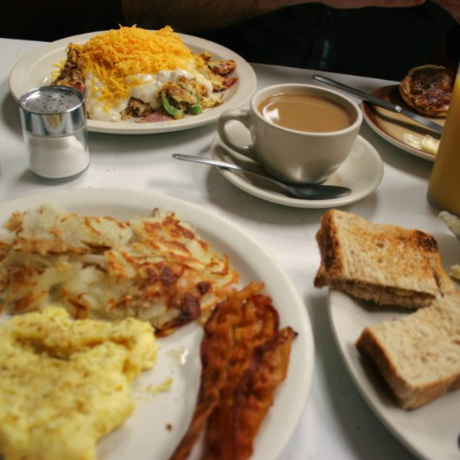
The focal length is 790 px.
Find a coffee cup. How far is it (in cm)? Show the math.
Location: (296, 131)
Endpoints: (217, 129), (357, 132)
Span in pixels = √((357 - 217)² + (132 - 129)²) = 140 px
Real span ≈ 12.2 cm
Depth = focal length × real span / span in pixels = 790 × 12.2 / 140 = 68.8 cm
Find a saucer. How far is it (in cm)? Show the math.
Location: (346, 175)
Endpoints: (212, 157), (380, 180)
Span in pixels = √((380 - 212)² + (180 - 157)²) = 170 px
Real span ≈ 15.3 cm
Depth = focal length × real span / span in pixels = 790 × 15.3 / 170 = 71.1 cm
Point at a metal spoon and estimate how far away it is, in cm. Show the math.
Location: (290, 189)
Endpoints: (173, 155), (347, 194)
Span in pixels = √((347 - 173)² + (194 - 155)²) = 178 px
Real span ≈ 15.4 cm
Depth = focal length × real span / span in pixels = 790 × 15.4 / 178 = 68.3 cm
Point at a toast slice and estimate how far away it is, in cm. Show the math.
Location: (380, 261)
Endpoints: (317, 240), (454, 288)
Span in pixels = √((454 - 317)² + (288 - 240)²) = 145 px
Real span ≈ 10.8 cm
Depth = focal length × real span / span in pixels = 790 × 10.8 / 145 = 58.8 cm
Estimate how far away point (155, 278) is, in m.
0.562
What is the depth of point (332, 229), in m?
0.609
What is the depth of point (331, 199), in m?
0.677
